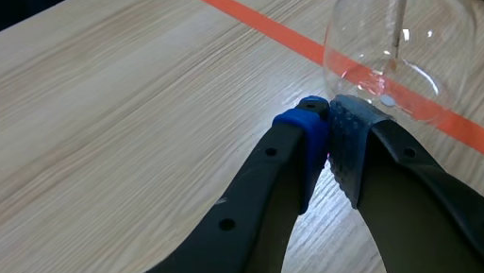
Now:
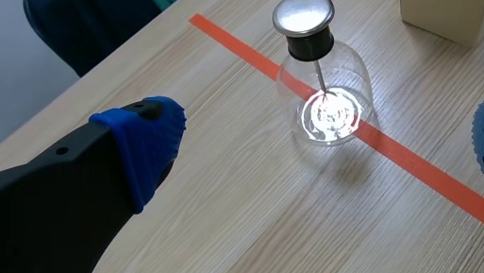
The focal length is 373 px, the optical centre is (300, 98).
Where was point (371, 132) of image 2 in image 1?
[456, 121]
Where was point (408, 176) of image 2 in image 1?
out of view
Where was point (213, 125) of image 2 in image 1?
[199, 103]
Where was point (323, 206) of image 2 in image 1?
hidden
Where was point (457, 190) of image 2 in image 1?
out of view
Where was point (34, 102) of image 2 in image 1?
out of view
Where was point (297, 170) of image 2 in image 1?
hidden
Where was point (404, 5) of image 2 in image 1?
out of view
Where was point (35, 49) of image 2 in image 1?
out of view
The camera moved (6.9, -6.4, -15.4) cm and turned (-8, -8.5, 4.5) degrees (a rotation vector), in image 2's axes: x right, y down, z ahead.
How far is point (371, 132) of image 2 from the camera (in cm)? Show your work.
Match in image 1: (456, 121)
Lens distortion: small
Corrected for the turn = (456, 121) rotated by (8, 8.5, -4.5) degrees = (526, 53)
Disparity in x = 526 - 371 = 155 px
Pixels from centre = 526 - 300 = 226 px
Depth = (focal length × move right - pixels from centre × move ahead) / disparity = (373 × 6.9 - 226 × (-15.4)) / 155 = (2573.7 - (-3480.4)) / 155 = 6054.1 / 155 = 39.1 cm
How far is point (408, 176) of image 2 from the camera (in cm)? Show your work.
Match in image 1: out of view, so can't triangulate
Estimated depth ≈ 35.5 cm
